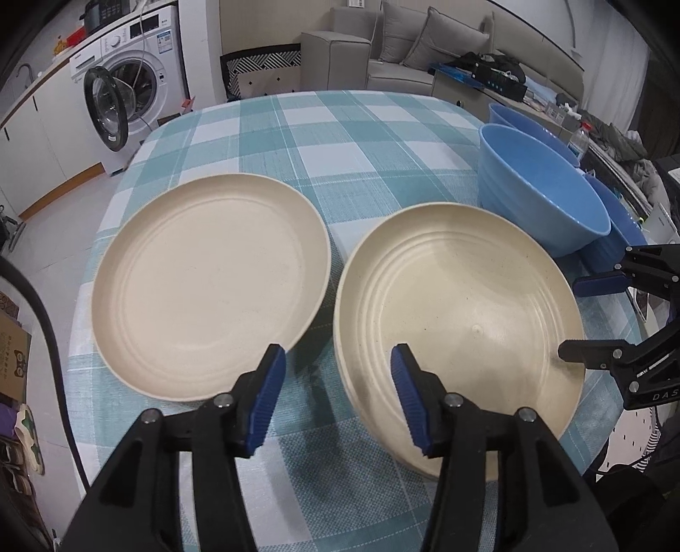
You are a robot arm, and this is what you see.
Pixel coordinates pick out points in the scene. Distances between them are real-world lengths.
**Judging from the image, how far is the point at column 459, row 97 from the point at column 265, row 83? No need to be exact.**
Approx. 133 cm.

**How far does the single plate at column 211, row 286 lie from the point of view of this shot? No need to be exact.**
Approx. 18 cm.

